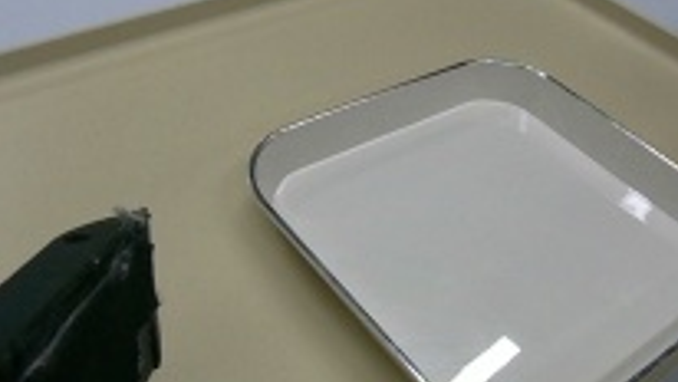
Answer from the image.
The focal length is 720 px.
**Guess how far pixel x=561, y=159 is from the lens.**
roughly 0.313 metres

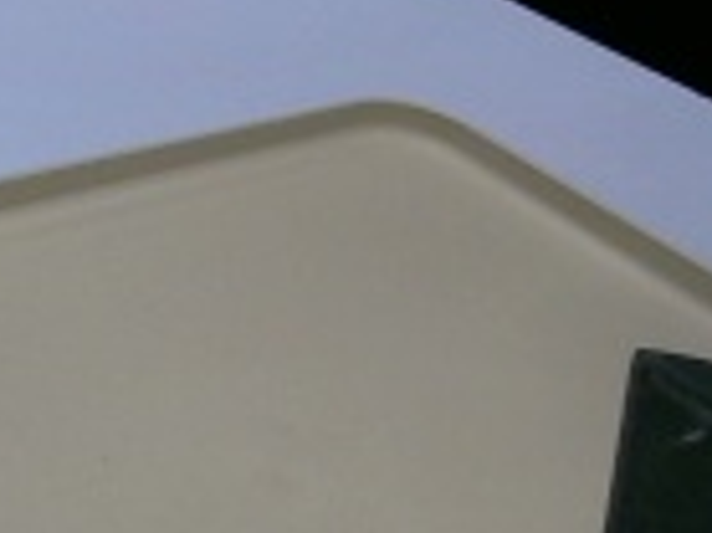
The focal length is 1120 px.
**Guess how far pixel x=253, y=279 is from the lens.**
roughly 0.360 metres

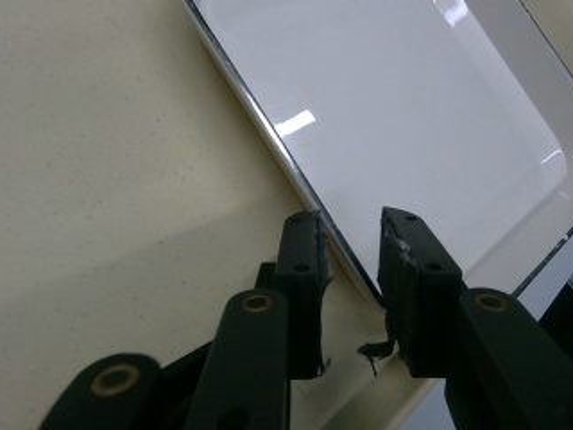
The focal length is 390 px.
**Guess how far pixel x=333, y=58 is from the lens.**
roughly 0.154 metres

